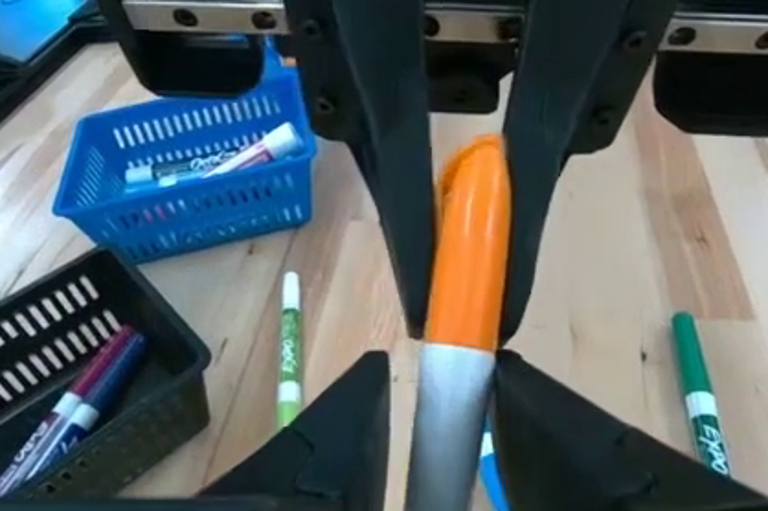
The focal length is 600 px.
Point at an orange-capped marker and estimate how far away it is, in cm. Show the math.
Location: (460, 346)
Edges: (420, 366), (492, 373)
Span in pixels = sqrt((492 - 420)^2 + (373 - 366)^2) = 72 px
Actual span ≈ 1.2 cm
Depth = focal length * actual span / span in pixels = 600 * 1.2 / 72 = 10.0 cm
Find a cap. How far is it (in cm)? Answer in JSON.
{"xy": [293, 287], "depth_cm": 33.4}
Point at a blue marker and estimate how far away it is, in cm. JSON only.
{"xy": [112, 381], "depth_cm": 30.0}
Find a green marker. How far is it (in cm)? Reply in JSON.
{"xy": [697, 381], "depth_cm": 26.1}
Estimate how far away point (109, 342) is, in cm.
31.4
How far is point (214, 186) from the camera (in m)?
0.341
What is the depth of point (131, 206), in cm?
33.6
